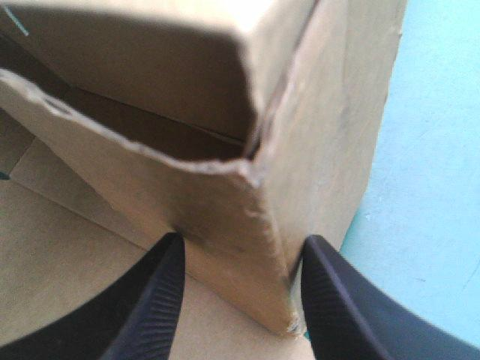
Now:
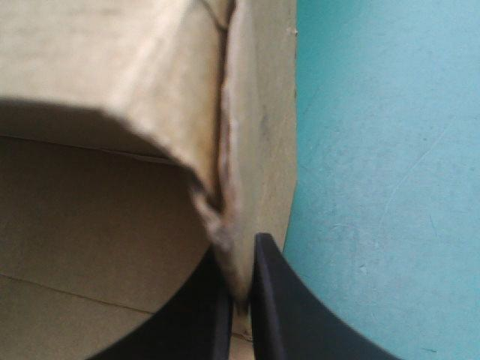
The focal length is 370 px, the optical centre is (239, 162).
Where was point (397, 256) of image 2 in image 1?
[399, 210]
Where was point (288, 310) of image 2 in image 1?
on the gripper
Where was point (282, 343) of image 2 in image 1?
on the gripper
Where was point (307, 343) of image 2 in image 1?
on the gripper
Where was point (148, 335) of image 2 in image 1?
on the gripper
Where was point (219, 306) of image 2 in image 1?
on the gripper
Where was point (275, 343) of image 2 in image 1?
on the gripper
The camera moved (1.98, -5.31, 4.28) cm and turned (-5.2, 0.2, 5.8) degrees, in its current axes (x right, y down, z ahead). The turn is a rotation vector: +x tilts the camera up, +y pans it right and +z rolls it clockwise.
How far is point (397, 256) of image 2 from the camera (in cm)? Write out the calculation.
In image 1: (399, 210)
Lens distortion: small
With the camera's turn undone = (399, 210) rotated by (5.2, -0.2, -5.8) degrees = (399, 160)
Disparity in y = 160 - 256 = -96 px
Pixels from centre = 160 - 162 = -2 px
Depth = (focal length * move down - pixels from centre * move ahead) / disparity = (370 * (-5.31) - (-2) * 4.28) / (-96) = (-1964.7 - (-8.56)) / (-96) = -1956.14 / (-96) = 20.4 cm
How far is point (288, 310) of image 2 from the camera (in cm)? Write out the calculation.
In image 1: it moves with the camera, so can't triangulate
Depth by eye ≈ 7.6 cm
